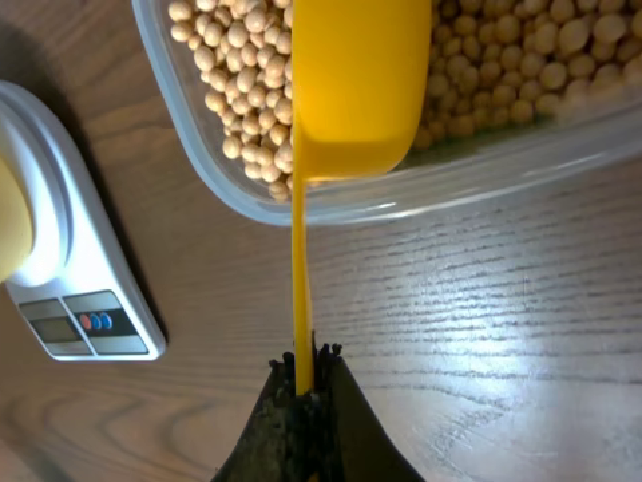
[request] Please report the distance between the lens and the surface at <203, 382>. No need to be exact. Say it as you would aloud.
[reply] Thirty-one centimetres
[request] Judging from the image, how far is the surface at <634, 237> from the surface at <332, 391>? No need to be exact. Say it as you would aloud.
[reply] Fifteen centimetres
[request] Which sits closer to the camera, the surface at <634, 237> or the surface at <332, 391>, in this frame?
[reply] The surface at <332, 391>
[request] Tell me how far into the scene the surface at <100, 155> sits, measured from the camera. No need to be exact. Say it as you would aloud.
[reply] Twenty-eight centimetres
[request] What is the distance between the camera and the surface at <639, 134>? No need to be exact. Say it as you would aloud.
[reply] Ten centimetres
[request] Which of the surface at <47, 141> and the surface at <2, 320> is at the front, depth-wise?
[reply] The surface at <47, 141>
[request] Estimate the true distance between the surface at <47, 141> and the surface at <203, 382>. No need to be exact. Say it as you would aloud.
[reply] Nineteen centimetres
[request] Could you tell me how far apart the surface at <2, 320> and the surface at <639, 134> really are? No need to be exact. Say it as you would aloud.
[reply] Fifty-three centimetres
